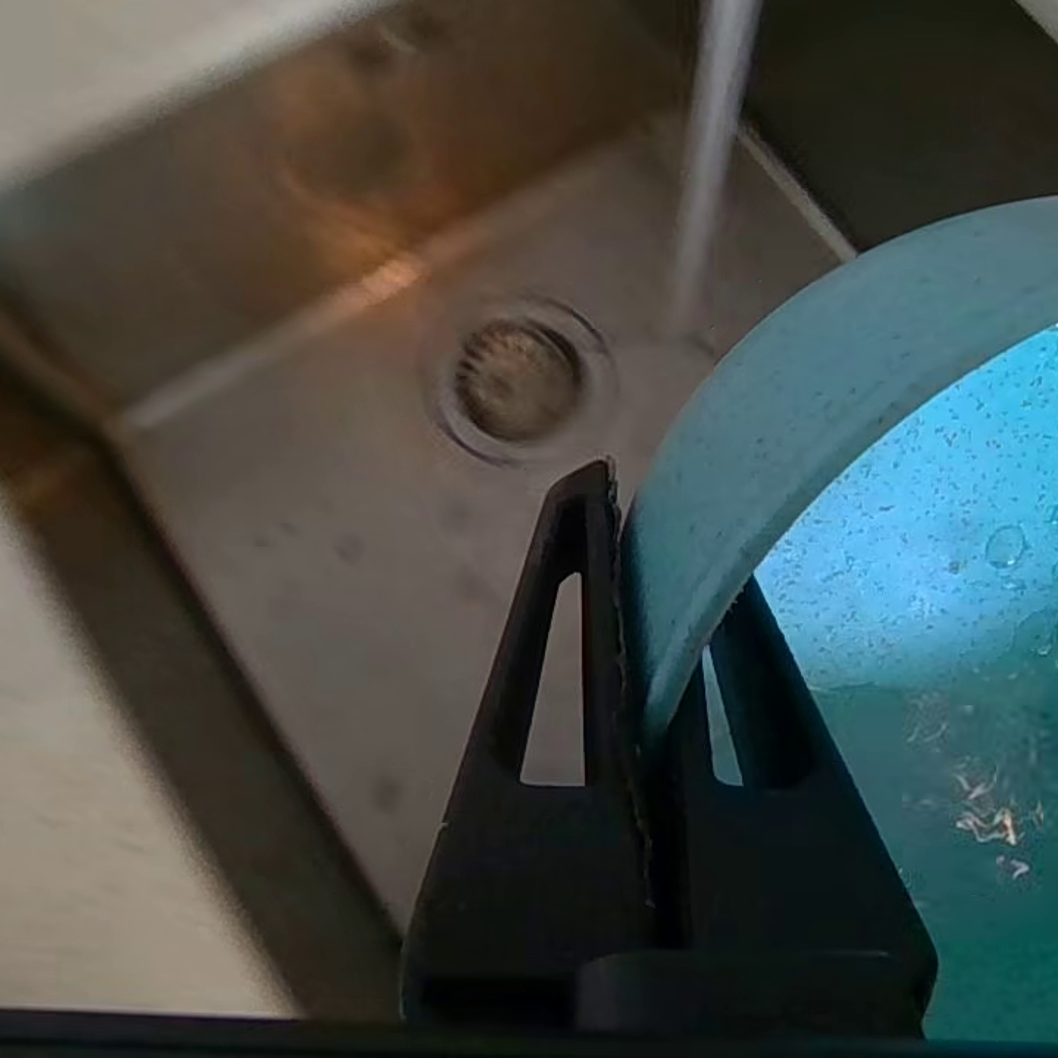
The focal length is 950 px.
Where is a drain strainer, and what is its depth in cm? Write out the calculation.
Pixel: (522, 384)
Edges: (477, 455), (567, 308)
Span in pixels = sqrt((567 - 477)**2 + (455 - 308)**2) = 172 px
True span ~ 11.6 cm
Depth = focal length * true span / span in pixels = 950 * 11.6 / 172 = 64.1 cm
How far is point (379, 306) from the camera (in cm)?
60.9
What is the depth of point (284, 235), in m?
0.52
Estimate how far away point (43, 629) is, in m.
0.35
